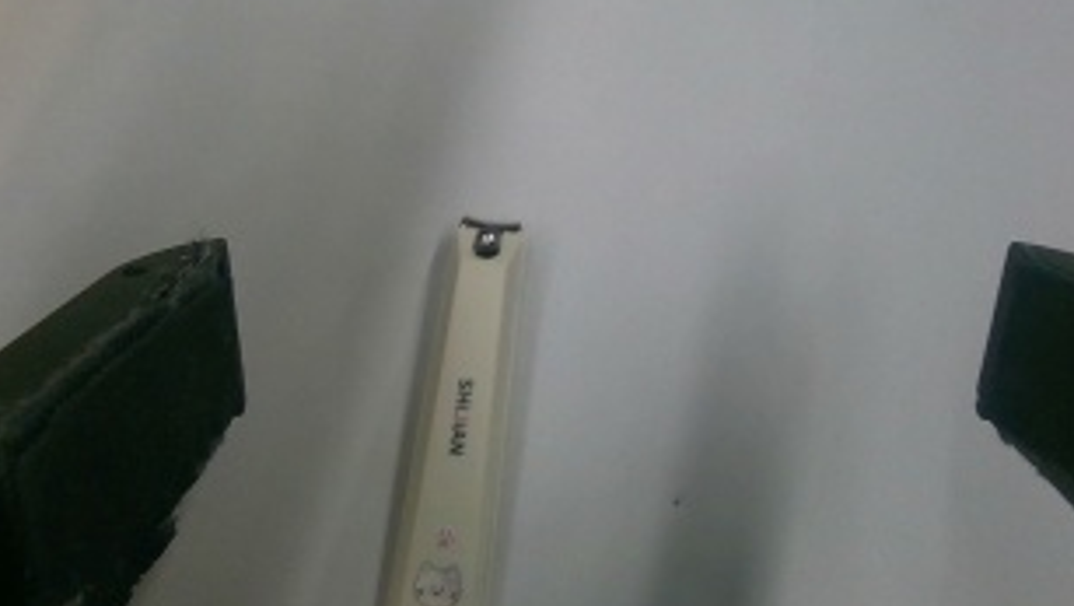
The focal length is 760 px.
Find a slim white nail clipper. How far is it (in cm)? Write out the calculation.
Position in the image: (442, 558)
Edge pixels: (414, 426), (501, 435)
Span in pixels = sqrt((501 - 414)^2 + (435 - 426)^2) = 87 px
Physical span: about 1.4 cm
Distance from the camera = focal length * physical span / span in pixels = 760 * 1.4 / 87 = 12.2 cm
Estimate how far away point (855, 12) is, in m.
0.166
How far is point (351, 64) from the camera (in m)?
0.157
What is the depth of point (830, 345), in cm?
13.9
